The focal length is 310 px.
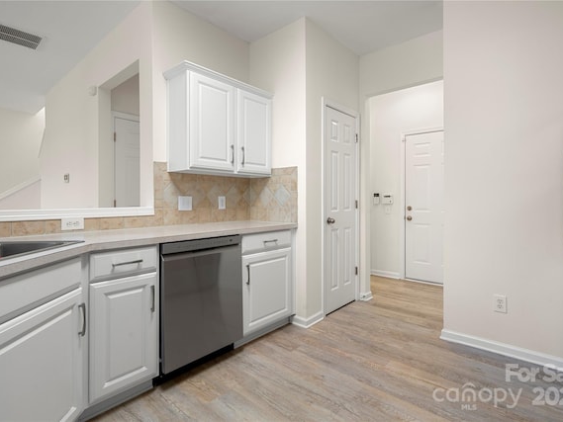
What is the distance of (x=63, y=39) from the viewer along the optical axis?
3.21m

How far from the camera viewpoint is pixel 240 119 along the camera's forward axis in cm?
272

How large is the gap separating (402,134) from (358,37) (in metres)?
1.70

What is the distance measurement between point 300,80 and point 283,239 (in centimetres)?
145

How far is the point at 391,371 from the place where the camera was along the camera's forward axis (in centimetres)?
201

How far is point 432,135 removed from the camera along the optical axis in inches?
161

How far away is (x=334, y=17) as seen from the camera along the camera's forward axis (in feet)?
9.14

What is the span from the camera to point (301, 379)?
6.42 ft

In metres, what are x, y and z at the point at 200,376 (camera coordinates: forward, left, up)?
(2.01, 0.52, -1.07)

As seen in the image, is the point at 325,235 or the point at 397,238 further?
the point at 397,238

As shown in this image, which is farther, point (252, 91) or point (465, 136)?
point (252, 91)

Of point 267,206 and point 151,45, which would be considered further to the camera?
point 267,206

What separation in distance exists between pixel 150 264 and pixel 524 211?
2463 millimetres

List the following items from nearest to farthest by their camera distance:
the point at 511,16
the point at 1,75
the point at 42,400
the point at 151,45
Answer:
the point at 42,400
the point at 511,16
the point at 151,45
the point at 1,75

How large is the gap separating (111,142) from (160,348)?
264cm

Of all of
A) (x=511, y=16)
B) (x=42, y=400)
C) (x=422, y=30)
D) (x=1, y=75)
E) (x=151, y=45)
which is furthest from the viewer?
(x=1, y=75)

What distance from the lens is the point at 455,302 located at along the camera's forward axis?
2372mm

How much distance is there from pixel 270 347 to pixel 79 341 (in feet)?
4.36

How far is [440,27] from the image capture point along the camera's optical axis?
9.53 ft

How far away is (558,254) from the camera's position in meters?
1.96

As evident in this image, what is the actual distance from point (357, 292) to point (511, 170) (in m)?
1.97

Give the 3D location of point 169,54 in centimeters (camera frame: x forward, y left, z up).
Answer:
(257, 92, 129)

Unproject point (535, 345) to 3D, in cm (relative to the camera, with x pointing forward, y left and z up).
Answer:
(206, -175, -92)
